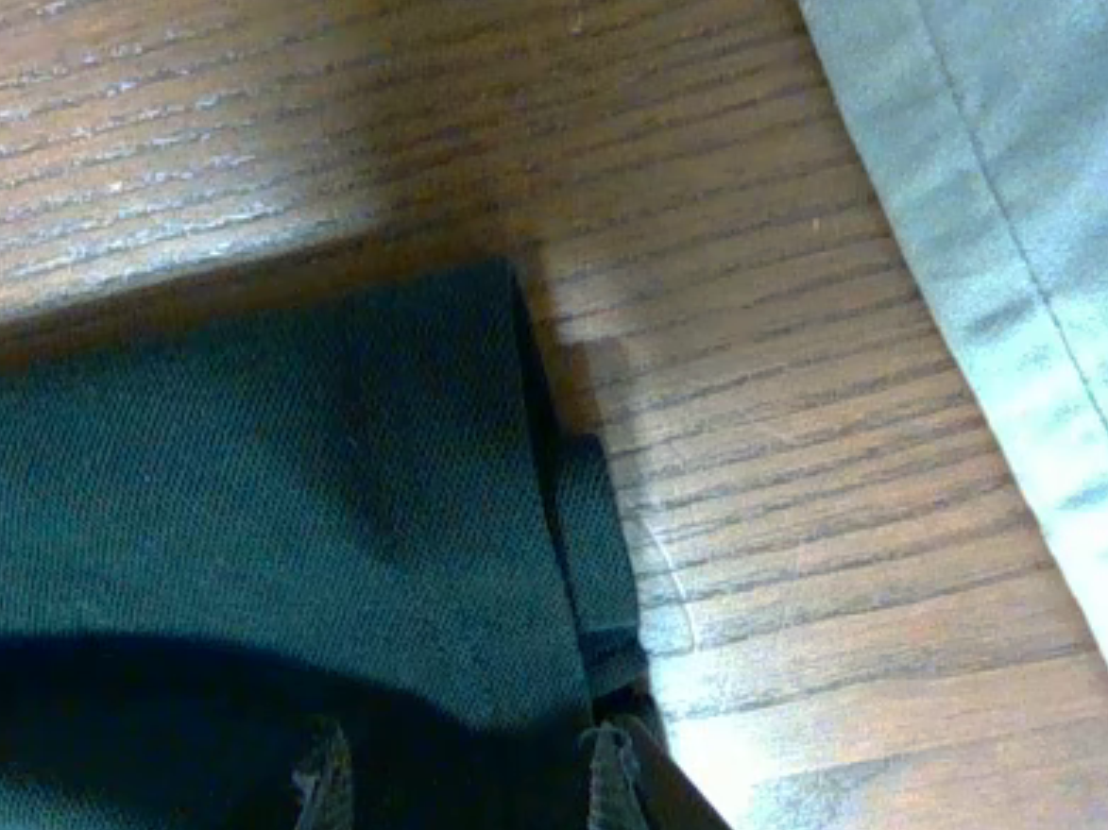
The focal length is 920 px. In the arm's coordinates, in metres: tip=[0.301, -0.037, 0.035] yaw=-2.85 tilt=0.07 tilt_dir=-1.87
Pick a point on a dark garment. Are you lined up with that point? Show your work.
Dark garment: at (100, 652)
Going straight down, the gripper lands at: (463, 608)
Error right in the picture ≈ -0.053 m
Error up in the picture ≈ -0.011 m
Picture right, in the arm's axes = (cos(yaw), sin(yaw)) = (cos(-2.85), sin(-2.85)) = (-0.958, -0.287)
Picture up, in the arm's axes = (-sin(yaw), cos(yaw)) = (0.287, -0.958)
Move = error right × picture right + error up × picture up = -0.053 × (-0.958, -0.287) + (-0.011) × (0.287, -0.958) = (0.048, 0.026) m
New position = tip + move = (0.301, -0.037) + (0.048, 0.026) = (0.349, -0.011) m
Length of the move = √(0.048² + 0.026²) = 0.055 m
Lined up (within 0.02 m)? 0.055 ≥ 0.02, so no
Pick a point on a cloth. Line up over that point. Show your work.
Cloth: at (1095, 89)
Going straight down, the gripper lands at: (463, 608)
Error right in the picture ≈ 0.076 m
Error up in the picture ≈ 0.068 m
Picture right, in the arm's axes = (cos(yaw), sin(yaw)) = (cos(-2.85), sin(-2.85)) = (-0.958, -0.287)
Picture up, in the arm's axes = (-sin(yaw), cos(yaw)) = (0.287, -0.958)
Move = error right × picture right + error up × picture up = 0.076 × (-0.958, -0.287) + 0.068 × (0.287, -0.958) = (-0.053, -0.087) m
New position = tip + move = (0.301, -0.037) + (-0.053, -0.087) = (0.248, -0.124) m
Length of the move = √((-0.053)² + (-0.087)²) = 0.102 m
Lined up before moving (within 0.02 m)? 0.102 ≥ 0.02, so no
